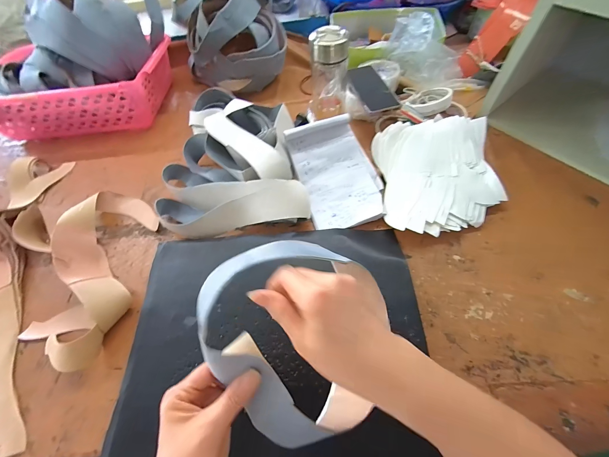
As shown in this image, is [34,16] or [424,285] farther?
[34,16]

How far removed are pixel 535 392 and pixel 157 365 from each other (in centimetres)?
50.1

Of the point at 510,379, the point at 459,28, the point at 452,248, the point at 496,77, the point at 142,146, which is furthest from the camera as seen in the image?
the point at 459,28

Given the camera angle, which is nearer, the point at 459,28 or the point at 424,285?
the point at 424,285

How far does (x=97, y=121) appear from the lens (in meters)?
0.617

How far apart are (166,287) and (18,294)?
10.23 inches

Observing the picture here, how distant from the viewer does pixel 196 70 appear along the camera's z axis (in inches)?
29.64

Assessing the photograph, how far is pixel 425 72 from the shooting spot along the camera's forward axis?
0.609 m

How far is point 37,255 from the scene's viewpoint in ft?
1.660

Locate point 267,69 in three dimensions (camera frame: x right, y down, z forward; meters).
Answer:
(-0.096, -0.416, 0.700)

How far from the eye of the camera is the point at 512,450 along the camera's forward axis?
0.221 m

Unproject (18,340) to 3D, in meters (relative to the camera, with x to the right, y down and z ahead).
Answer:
(-0.440, 0.172, 0.413)

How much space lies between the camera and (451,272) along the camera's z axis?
432 mm

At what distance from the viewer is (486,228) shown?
1.540ft

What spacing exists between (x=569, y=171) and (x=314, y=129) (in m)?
0.483

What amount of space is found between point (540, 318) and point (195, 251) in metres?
0.541

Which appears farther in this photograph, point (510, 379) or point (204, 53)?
point (204, 53)

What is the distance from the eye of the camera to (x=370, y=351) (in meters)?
0.211

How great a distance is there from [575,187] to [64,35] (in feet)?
3.339

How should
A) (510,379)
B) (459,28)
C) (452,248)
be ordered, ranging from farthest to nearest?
(459,28), (452,248), (510,379)

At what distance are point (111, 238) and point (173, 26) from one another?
0.622m

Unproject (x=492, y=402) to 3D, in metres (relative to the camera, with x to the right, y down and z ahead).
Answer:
(0.161, 0.149, 0.230)

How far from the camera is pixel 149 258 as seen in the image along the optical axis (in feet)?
1.580
